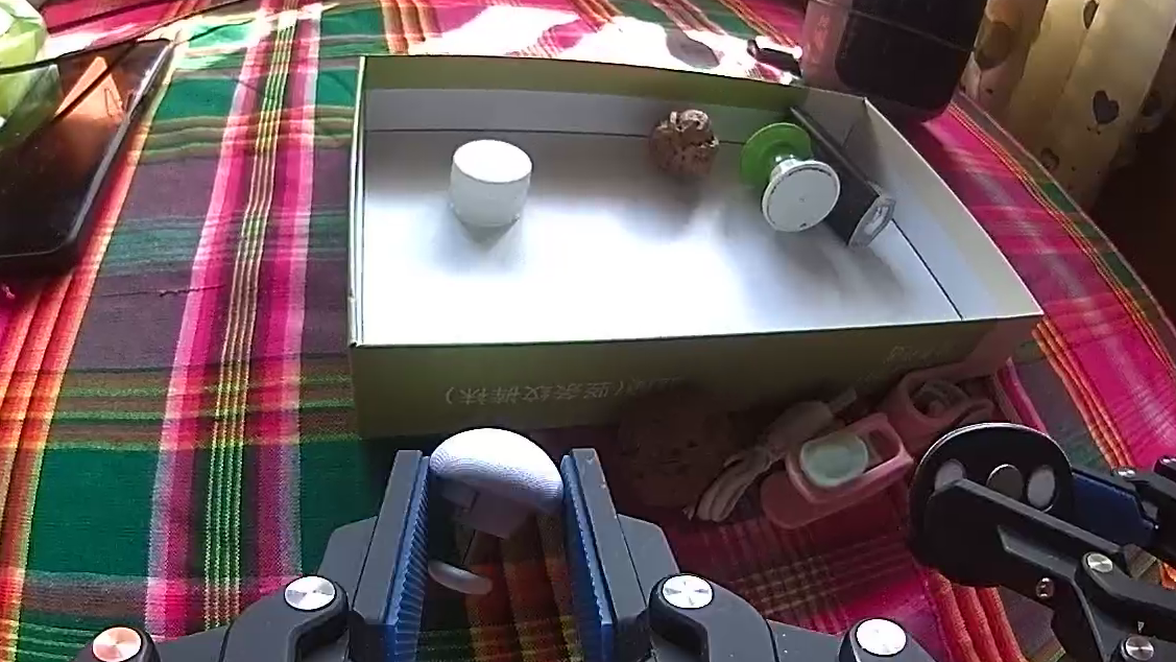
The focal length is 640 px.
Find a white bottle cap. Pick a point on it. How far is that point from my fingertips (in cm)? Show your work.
Where the fingertips would meet: at (493, 473), depth ~ 13.1 cm
White bottle cap: at (492, 172), depth ~ 20.9 cm
Forward = object depth - fingertip depth = 20.9 - 13.1 = 7.8 cm
Right of the fingertips ~ 0.0 cm
Down from the fingertips ~ -7.8 cm
Straight-line distance = sqrt(forward**2 + right**2 + down**2) = sqrt(7.8**2 + 0.0**2 + (-7.8)**2) = 11.0 cm
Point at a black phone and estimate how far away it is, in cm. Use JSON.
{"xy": [22, 215], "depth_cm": 19.1}
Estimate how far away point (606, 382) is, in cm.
15.1
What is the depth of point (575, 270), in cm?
20.7
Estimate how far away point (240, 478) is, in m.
0.148
